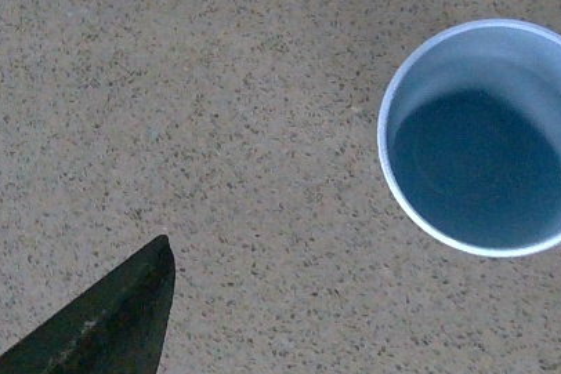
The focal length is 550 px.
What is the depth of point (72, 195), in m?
0.29
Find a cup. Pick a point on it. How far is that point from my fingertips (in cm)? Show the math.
Where the fingertips would meet: pixel (392, 256), depth ≈ 10.2 cm
Cup: pixel (500, 129), depth ≈ 27.8 cm
Ahead = object depth - fingertip depth = 27.8 - 10.2 = 17.6 cm
Right of the fingertips ≈ 7.0 cm
Down from the fingertips ≈ -2.7 cm
Straight-line distance = √(ahead² + right² + down²) = √(17.6² + 7.0² + (-2.7)²) = 19.1 cm
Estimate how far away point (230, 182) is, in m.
0.29
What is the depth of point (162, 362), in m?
0.28
